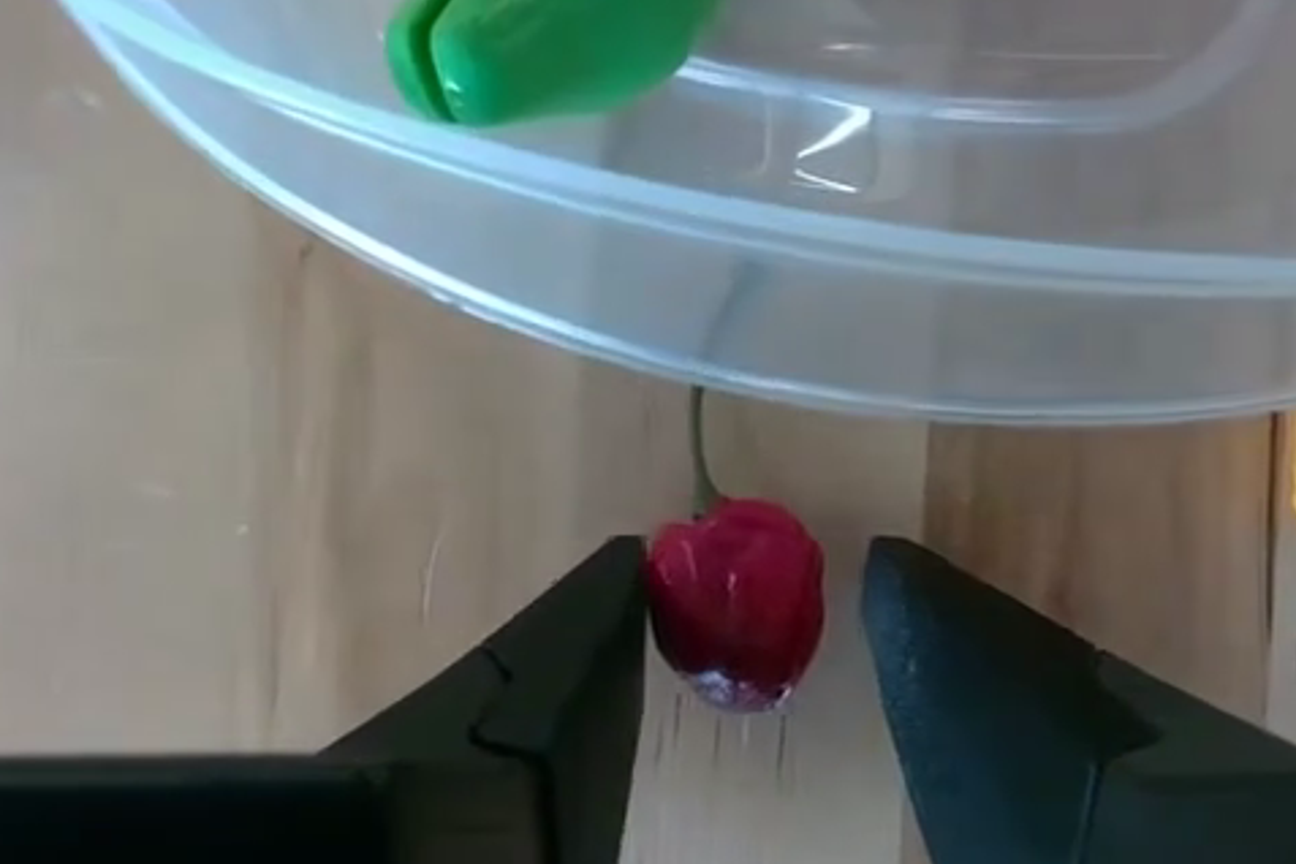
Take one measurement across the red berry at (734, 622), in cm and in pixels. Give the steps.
Real size ≈ 2.3 cm
Edge pixels: (734, 501), (734, 710)
Size in the image = 710 - 501 = 209 px
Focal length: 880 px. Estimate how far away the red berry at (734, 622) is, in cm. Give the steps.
Depth = focal length × real size / size in the image = 880 × 2.3 / 209 = 9.7 cm
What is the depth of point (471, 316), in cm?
10.9
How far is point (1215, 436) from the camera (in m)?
0.10
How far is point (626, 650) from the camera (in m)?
0.09
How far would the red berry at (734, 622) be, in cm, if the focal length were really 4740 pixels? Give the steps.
Depth = focal length × real size / size in the image = 4740 × 2.3 / 209 = 52.2 cm
